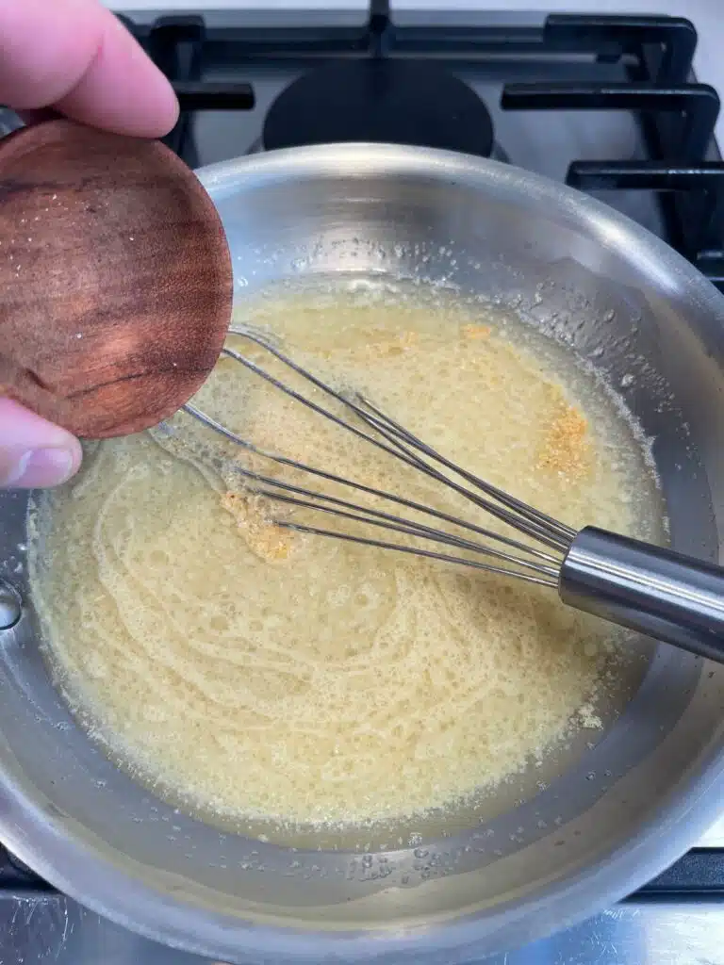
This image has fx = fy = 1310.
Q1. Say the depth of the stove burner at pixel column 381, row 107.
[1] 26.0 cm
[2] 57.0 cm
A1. 2

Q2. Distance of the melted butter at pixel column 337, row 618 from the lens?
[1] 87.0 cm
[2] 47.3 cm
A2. 2

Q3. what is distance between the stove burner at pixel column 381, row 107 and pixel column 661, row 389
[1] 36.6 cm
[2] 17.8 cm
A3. 2

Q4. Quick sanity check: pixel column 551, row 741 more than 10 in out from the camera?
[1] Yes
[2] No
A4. 1

